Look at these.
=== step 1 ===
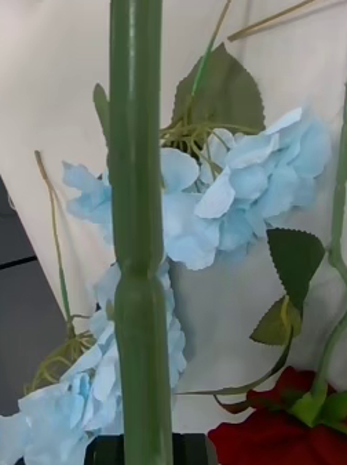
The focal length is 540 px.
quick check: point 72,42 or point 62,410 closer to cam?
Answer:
point 62,410
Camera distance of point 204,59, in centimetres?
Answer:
about 39.4 cm
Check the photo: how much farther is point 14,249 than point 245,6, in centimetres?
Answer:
about 147.8 cm
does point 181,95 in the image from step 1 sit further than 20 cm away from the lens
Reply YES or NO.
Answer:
YES
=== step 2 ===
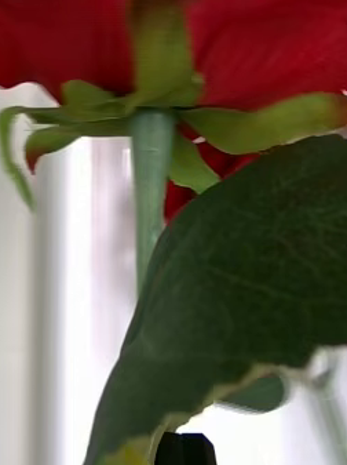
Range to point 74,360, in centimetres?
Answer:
about 25.0 cm
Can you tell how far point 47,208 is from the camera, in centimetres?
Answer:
about 27.2 cm
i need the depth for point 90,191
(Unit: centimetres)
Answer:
about 25.1 cm
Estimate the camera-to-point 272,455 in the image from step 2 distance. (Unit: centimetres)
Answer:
about 31.5 cm
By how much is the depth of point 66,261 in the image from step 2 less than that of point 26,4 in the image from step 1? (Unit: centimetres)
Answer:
35.5 cm
